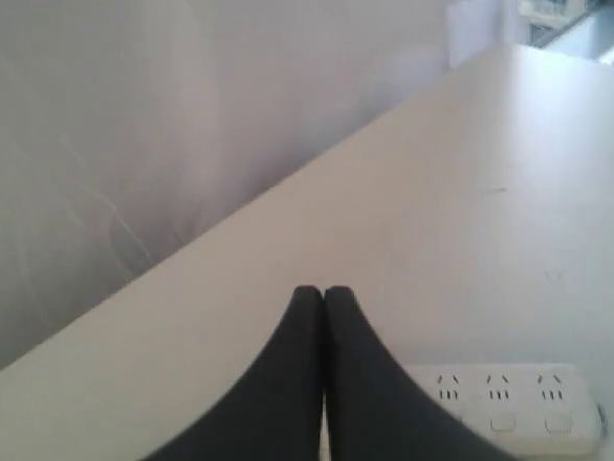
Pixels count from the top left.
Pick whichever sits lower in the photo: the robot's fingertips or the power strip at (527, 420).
In the photo, the power strip at (527, 420) appears lower than the robot's fingertips.
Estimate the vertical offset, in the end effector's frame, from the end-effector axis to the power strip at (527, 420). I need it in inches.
The gripper's vertical error to the power strip at (527, 420), expressed in its own frame, is 9.8 in down.
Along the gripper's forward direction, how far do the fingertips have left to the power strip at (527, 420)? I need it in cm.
About 22.4 cm, forward only.
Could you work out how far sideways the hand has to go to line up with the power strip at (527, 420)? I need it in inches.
Roughly 6.6 in to the right for the power strip at (527, 420).
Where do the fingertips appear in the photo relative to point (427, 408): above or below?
In the photo, the fingertips are above point (427, 408).
